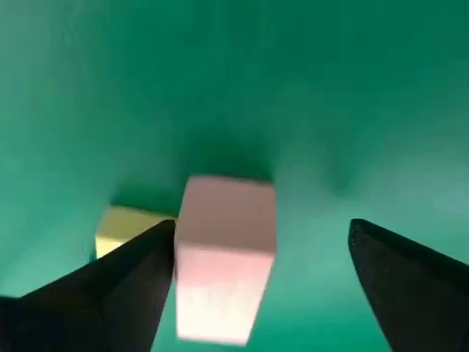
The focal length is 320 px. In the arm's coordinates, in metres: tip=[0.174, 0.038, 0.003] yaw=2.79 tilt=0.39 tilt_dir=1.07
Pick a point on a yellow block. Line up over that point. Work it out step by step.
Yellow block: pixel (125, 229)
Spot straight below the gripper: (261, 229)
Error right in the picture ≈ -0.048 m
Error up in the picture ≈ -0.003 m
Picture right, in the arm's axes = (cos(yaw), sin(yaw)) = (cos(2.79), sin(2.79)) = (-0.939, 0.344)
Picture up, in the arm's axes = (-sin(yaw), cos(yaw)) = (-0.344, -0.939)
Move = error right × picture right + error up × picture up = -0.048 × (-0.939, 0.344) + (-0.003) × (-0.344, -0.939) = (0.046, -0.014) m
Goal = tip + move = (0.174, 0.038) + (0.046, -0.014) = (0.220, 0.024) m
Distance to move = √(0.046² + (-0.014)²) = 0.048 m
Already lined up (within 0.02 m)? 0.048 ≥ 0.02, so no
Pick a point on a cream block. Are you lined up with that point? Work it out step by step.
Cream block: pixel (221, 258)
Spot straight below the gripper: (261, 229)
Error right in the picture ≈ -0.011 m
Error up in the picture ≈ 0.014 m, after correcting for the viewing angle (in raw pixels, the point is below the landing spot)
Picture right, in the arm's axes = (cos(yaw), sin(yaw)) = (cos(2.79), sin(2.79)) = (-0.939, 0.344)
Picture up, in the arm's axes = (-sin(yaw), cos(yaw)) = (-0.344, -0.939)
Move = error right × picture right + error up × picture up = -0.011 × (-0.939, 0.344) + 0.014 × (-0.344, -0.939) = (0.006, -0.017) m
Goal = tip + move = (0.174, 0.038) + (0.006, -0.017) = (0.180, 0.021) m
Distance to move = √(0.006² + (-0.017)²) = 0.018 m
Lined up (within 0.02 m)? 0.018 < 0.02, so yes
